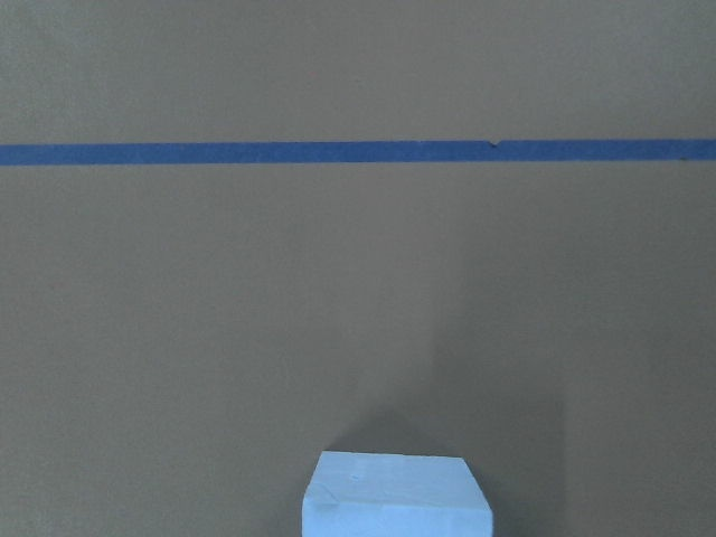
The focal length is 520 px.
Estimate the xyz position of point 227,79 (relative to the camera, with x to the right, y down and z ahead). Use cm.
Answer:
(-6.2, -9.1, 24.7)

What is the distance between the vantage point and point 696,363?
9.09 inches

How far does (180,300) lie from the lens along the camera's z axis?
23.9 centimetres

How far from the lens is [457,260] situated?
23.7cm

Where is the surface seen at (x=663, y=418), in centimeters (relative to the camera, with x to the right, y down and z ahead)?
(13.6, 6.6, 22.9)

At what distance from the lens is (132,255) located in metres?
0.241

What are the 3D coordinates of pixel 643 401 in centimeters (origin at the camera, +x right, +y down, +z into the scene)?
(12.7, 5.8, 23.0)

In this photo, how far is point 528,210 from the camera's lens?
0.781 feet

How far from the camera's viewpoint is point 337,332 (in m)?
0.236

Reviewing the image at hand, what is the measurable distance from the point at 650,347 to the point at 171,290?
218 millimetres

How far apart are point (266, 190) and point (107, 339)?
100 millimetres

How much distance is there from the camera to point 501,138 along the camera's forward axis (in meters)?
0.241

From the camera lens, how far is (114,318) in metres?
0.239

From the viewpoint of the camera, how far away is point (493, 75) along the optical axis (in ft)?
0.799

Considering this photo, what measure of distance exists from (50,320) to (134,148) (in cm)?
8.9

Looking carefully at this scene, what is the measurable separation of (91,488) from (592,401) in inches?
8.98

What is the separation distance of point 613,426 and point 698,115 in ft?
0.487

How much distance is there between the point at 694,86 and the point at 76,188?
29.3 cm
